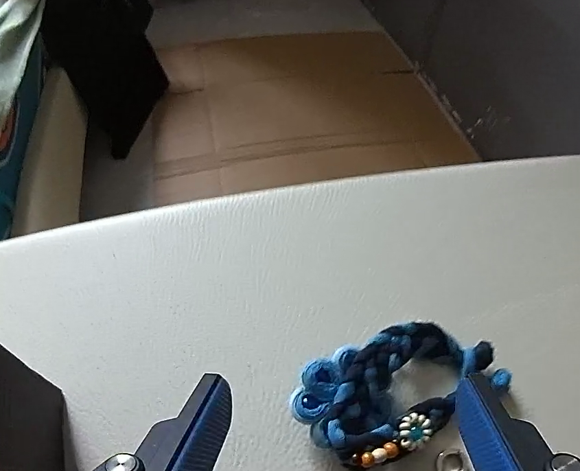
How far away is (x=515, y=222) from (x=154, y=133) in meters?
0.814

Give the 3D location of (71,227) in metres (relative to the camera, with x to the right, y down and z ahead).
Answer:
(-0.107, -0.006, 0.188)

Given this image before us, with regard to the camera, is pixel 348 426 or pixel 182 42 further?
pixel 182 42

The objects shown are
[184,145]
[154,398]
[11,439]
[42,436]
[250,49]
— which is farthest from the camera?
[250,49]

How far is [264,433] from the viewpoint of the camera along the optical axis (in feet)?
0.463

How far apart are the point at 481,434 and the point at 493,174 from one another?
17.2cm

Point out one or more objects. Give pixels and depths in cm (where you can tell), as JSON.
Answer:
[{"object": "blue braided bracelet", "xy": [384, 397]}, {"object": "white table", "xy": [338, 260], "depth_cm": 18.4}, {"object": "small silver ring", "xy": [450, 464]}]

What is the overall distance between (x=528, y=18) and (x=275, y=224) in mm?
738

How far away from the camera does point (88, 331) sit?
6.25 inches

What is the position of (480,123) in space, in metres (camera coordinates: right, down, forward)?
(0.412, -0.255, 0.841)

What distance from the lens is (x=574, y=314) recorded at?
0.171 metres

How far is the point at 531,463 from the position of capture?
67 millimetres

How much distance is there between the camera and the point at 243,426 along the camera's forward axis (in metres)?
0.142

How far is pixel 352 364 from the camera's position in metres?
0.140

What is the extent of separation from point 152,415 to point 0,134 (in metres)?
0.340

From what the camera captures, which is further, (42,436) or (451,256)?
(451,256)

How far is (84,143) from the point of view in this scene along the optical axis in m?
0.667

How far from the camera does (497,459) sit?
0.075 metres
